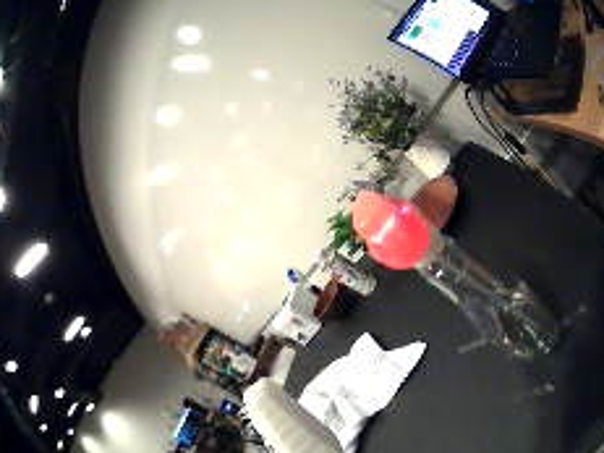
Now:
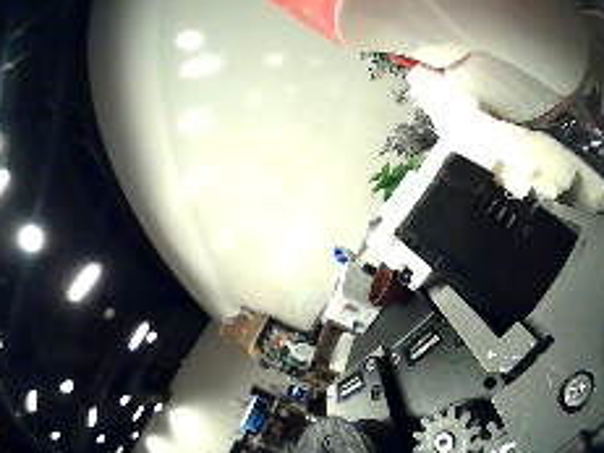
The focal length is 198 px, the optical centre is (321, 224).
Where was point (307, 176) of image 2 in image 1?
[272, 203]
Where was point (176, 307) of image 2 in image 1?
[114, 306]
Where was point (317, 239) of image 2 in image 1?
[268, 258]
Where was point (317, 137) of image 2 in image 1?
[288, 173]
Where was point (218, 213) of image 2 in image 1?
[178, 218]
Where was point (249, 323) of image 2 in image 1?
[190, 331]
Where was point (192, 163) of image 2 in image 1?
[164, 165]
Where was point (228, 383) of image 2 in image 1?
[161, 392]
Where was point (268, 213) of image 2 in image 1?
[229, 227]
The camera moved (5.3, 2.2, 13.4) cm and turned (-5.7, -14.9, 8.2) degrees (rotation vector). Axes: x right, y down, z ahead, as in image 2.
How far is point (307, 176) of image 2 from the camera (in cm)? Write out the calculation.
Match in image 1: (272, 203)
Lens distortion: small
Corrected for the turn = (272, 203) rotated by (5.7, 14.9, -8.2) degrees = (320, 187)
Shift in x = 320 - 307 = 13 px
Pixels from centre = 320 - 321 = -1 px
Depth = (focal length * move right - pixels from centre * move ahead) / shift = (198 * 5.3 - (-1) * 13.4) / 13 = (1049.4 - (-13.4)) / 13 = 1062.8 / 13 = 81.8 cm
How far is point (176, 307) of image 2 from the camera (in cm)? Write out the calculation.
Match in image 1: (114, 306)
Lens distortion: too large to triangulate
Estimated depth: about 416.6 cm
